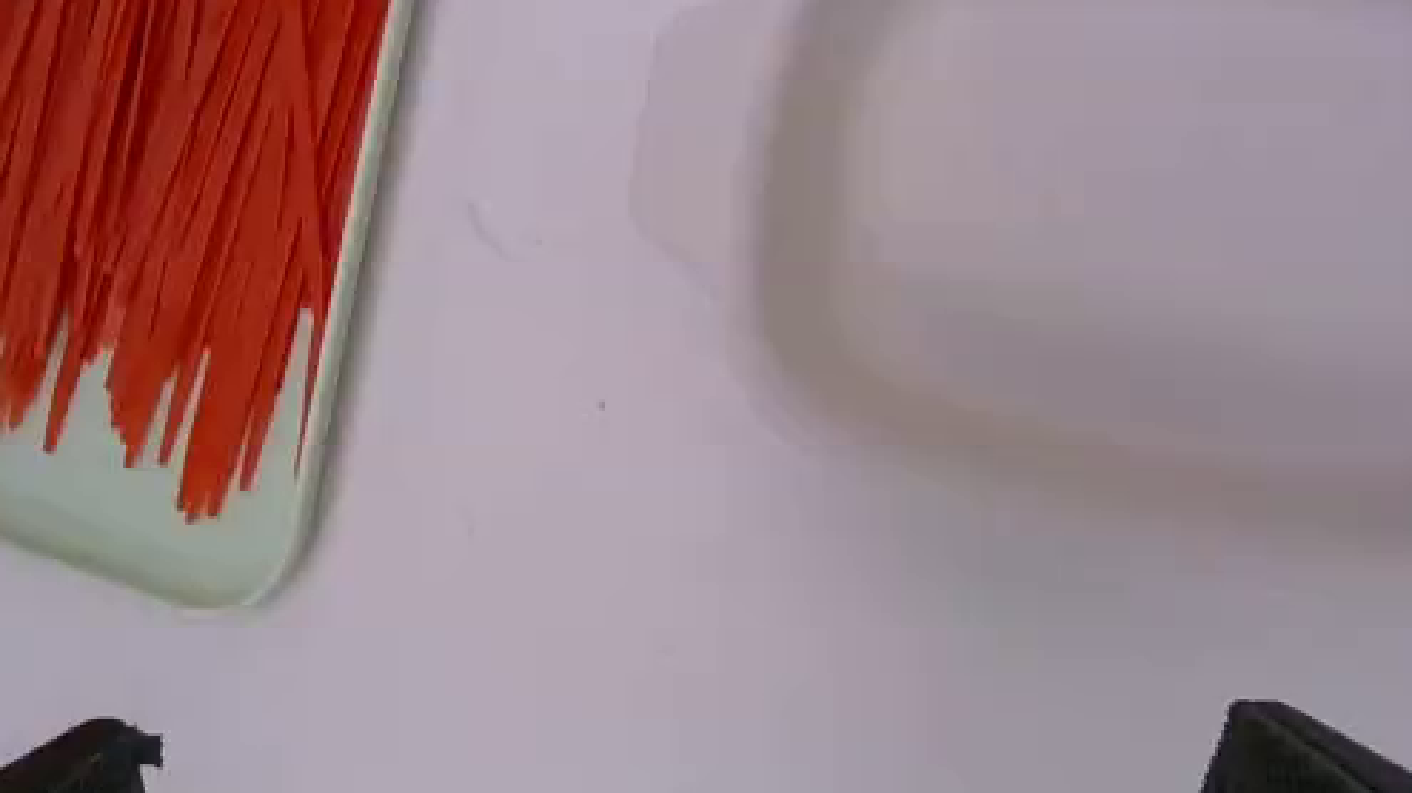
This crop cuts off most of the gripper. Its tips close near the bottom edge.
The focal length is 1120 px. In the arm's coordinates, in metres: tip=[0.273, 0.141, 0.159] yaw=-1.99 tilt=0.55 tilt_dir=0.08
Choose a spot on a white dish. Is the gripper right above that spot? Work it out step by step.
White dish: at (1188, 183)
Spot straight below the gripper: (905, 522)
Gap right in the picture: about 0.067 m
Gap up in the picture: about 0.081 m
Picture right, in the arm's axes = (cos(yaw), sin(yaw)) = (cos(-1.99), sin(-1.99)) = (-0.407, -0.913)
Picture up, in the arm's axes = (-sin(yaw), cos(yaw)) = (0.913, -0.407)
Move = gap right * picture right + gap up * picture up = 0.067 * (-0.407, -0.913) + 0.081 * (0.913, -0.407) = (0.047, -0.094) m
Goal = tip + move = (0.273, 0.141) + (0.047, -0.094) = (0.320, 0.047) m
Length of the move = sqrt(0.047^2 + (-0.094)^2) = 0.105 m
Lined up (within 0.02 m)? 0.105 >= 0.02, so no
